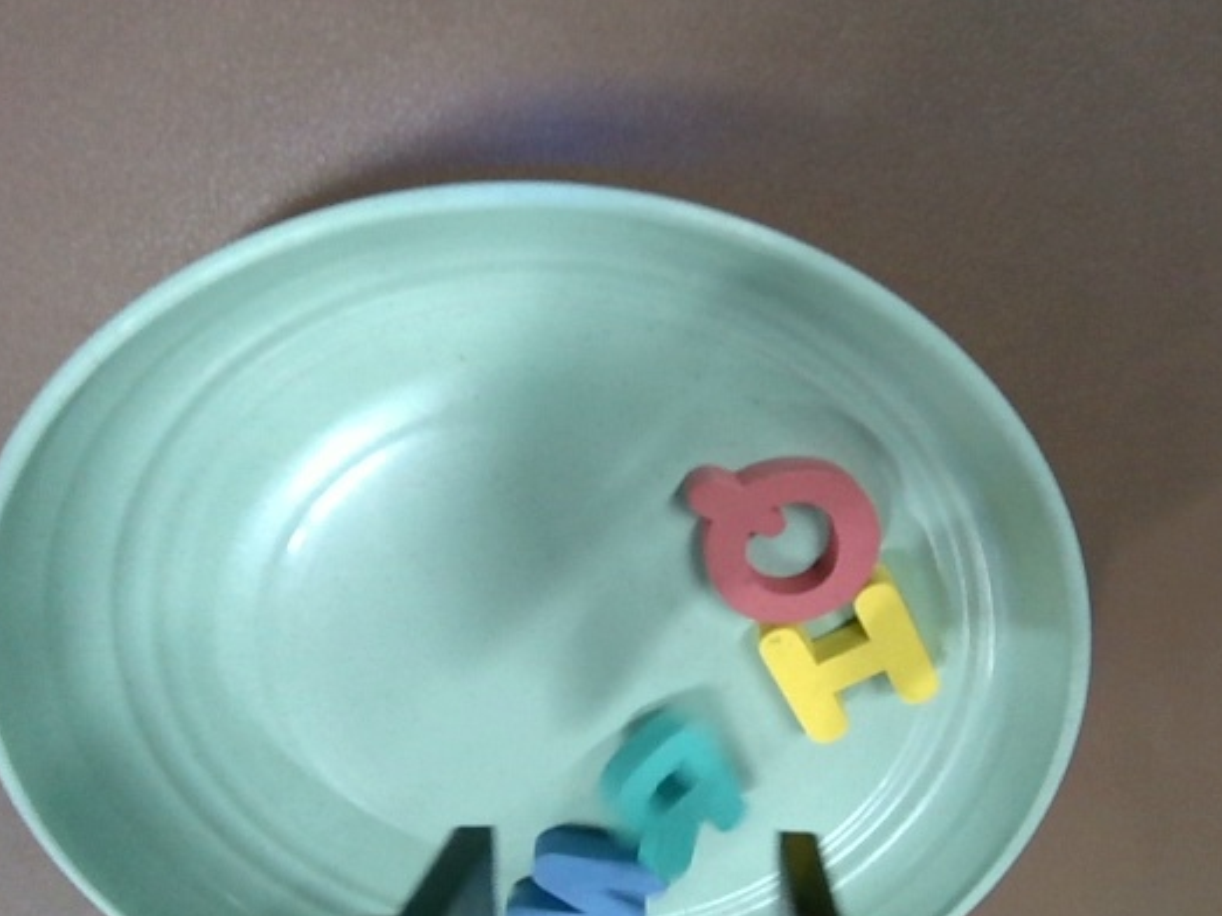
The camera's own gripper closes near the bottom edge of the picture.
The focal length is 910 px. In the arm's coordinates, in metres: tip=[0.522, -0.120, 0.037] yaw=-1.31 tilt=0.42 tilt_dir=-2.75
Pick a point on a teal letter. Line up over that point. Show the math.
Teal letter: at (676, 790)
Going straight down, the gripper lands at: (633, 802)
Gap right in the picture ≈ 0.009 m
Gap up in the picture ≈ -0.001 m
Picture right, in the arm's axes = (cos(yaw), sin(yaw)) = (cos(-1.31), sin(-1.31)) = (0.258, -0.966)
Picture up, in the arm's axes = (-sin(yaw), cos(yaw)) = (0.966, 0.258)
Move = gap right × picture right + gap up × picture up = 0.009 × (0.258, -0.966) + (-0.001) × (0.966, 0.258) = (0.001, -0.009) m
New position = tip + move = (0.522, -0.120) + (0.001, -0.009) = (0.523, -0.129) m
Length of the move = √(0.001² + (-0.009)²) = 0.009 m
Lined up before moving (within 0.02 m)? 0.009 < 0.02, so yes
